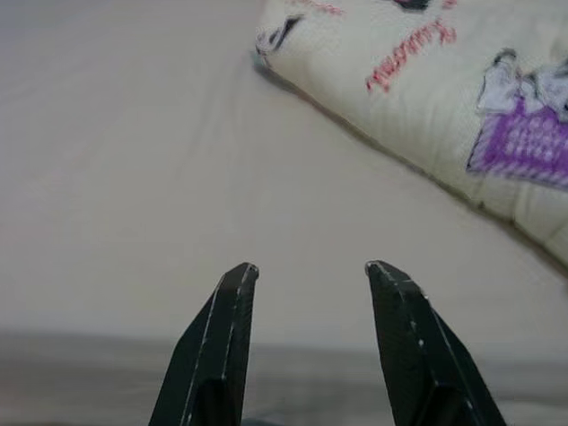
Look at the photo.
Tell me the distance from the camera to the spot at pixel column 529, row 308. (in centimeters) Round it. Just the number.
35

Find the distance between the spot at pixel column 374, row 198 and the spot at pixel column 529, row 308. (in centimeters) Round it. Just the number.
19

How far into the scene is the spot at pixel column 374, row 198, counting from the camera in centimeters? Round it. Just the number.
44

